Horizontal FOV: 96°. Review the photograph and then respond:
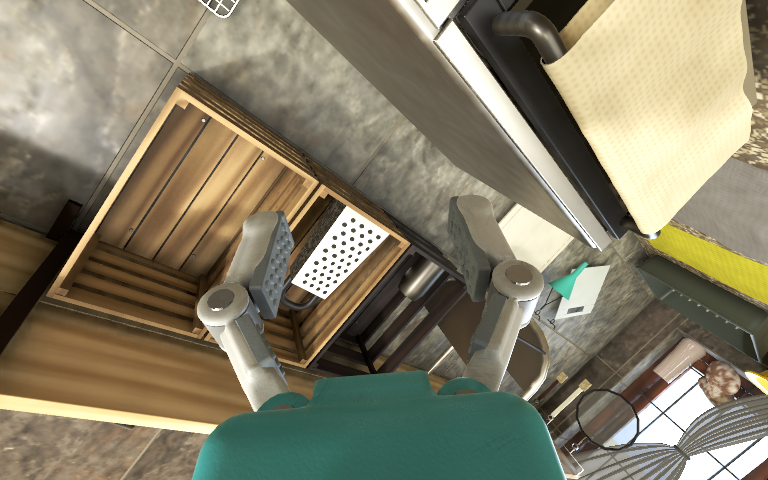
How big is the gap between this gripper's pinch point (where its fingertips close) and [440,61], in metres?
0.234

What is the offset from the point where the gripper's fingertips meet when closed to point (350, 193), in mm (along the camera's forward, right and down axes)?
(596, -64, -92)

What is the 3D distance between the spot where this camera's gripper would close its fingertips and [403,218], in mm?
794

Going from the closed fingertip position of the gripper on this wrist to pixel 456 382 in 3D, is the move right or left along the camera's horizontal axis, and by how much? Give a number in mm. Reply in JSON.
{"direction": "right", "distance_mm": 20}

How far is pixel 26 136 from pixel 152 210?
0.666 ft

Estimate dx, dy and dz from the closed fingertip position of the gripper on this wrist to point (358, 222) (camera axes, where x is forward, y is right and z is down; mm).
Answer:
(554, -44, -30)

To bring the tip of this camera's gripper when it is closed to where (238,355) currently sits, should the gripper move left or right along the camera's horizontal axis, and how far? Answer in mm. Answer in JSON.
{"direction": "left", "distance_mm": 29}

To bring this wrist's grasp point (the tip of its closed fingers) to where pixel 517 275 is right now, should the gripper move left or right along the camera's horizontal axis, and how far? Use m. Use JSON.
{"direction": "right", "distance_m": 0.040}

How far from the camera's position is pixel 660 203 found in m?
0.387

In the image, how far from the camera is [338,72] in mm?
684

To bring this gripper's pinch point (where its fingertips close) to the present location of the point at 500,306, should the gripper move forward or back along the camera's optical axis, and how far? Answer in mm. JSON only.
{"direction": "back", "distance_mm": 35}

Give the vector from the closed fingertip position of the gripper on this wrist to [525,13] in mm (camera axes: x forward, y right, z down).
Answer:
(128, 105, -157)

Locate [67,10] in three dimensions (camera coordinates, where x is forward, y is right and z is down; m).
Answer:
(0.512, -0.463, -0.336)

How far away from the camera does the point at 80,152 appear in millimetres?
599

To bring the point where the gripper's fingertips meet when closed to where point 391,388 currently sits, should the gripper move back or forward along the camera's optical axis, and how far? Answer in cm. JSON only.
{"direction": "back", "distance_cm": 5.7}

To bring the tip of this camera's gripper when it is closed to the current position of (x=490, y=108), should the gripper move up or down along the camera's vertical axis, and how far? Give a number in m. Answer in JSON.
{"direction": "up", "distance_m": 0.118}

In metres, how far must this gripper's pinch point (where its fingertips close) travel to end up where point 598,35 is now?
0.255

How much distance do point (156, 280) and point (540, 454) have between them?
790 mm

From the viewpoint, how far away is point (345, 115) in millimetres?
729

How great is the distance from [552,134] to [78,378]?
2.209 ft
